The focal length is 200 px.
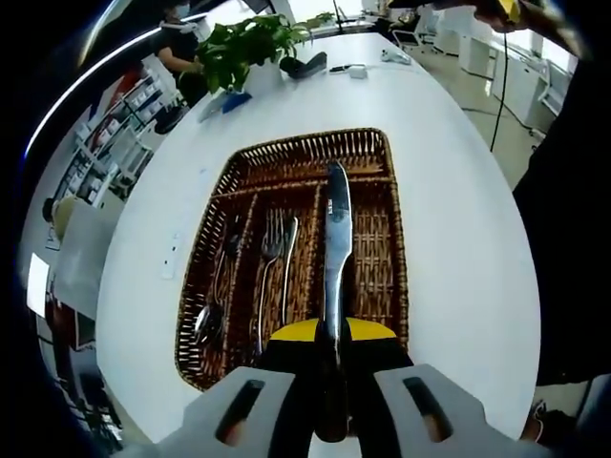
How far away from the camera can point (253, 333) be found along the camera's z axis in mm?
206

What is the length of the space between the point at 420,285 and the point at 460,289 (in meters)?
0.050

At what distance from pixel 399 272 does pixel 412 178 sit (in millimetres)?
157

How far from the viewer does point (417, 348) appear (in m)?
0.165

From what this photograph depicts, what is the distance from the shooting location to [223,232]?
0.280 meters

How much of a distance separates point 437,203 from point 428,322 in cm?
14.9

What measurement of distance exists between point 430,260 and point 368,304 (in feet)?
0.281

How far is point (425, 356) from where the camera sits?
15.9 cm

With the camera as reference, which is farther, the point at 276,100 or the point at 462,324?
the point at 276,100

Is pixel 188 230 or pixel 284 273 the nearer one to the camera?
pixel 284 273

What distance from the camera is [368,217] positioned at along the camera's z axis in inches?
9.41

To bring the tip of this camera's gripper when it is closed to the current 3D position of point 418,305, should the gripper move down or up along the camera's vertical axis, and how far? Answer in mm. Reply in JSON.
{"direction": "down", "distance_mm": 24}

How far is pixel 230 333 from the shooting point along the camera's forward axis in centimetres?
17.8

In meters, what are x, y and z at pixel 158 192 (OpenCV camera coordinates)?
(-0.491, -0.126, 0.442)

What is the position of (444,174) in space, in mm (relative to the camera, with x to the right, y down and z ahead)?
(178, -89, 248)

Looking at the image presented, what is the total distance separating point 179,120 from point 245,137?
1.235 meters

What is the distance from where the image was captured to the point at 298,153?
300mm

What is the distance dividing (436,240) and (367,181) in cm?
10.8

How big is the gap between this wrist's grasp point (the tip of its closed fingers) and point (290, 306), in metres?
0.099

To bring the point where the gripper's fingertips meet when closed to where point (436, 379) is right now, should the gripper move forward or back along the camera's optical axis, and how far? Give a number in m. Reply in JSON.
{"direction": "back", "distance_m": 0.078}

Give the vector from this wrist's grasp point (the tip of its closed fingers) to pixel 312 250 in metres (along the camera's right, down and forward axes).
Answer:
(-0.008, -0.035, 0.069)

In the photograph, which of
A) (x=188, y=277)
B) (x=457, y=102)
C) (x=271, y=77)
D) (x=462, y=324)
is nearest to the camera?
(x=462, y=324)

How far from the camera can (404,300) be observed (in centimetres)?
14.7

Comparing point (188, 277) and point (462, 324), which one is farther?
point (188, 277)

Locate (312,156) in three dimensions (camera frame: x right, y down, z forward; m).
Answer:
(-0.017, -0.123, 0.303)

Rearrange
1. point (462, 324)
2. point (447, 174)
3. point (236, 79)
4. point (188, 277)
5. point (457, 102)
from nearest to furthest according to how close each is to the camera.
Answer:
point (462, 324) < point (188, 277) < point (447, 174) < point (236, 79) < point (457, 102)

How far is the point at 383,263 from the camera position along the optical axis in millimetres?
211
